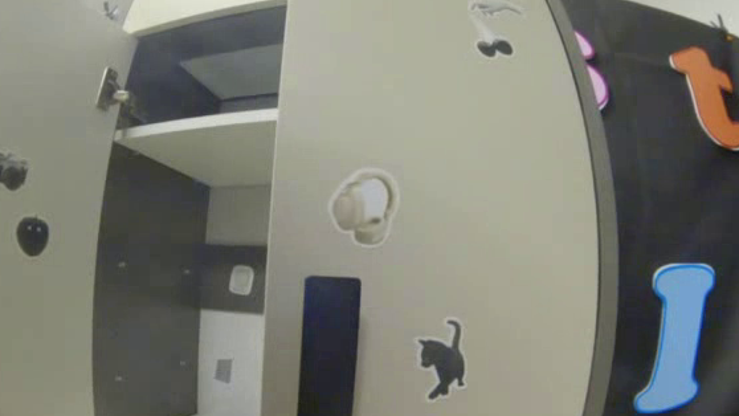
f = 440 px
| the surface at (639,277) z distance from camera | 64.4 cm |
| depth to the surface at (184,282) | 63.7 cm |
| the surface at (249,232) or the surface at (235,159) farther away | the surface at (249,232) |
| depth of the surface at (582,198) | 32.1 cm |
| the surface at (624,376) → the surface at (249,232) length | 73.8 cm |
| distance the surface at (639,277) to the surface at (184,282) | 79.3 cm |
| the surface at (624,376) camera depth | 61.6 cm |
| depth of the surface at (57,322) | 34.1 cm |
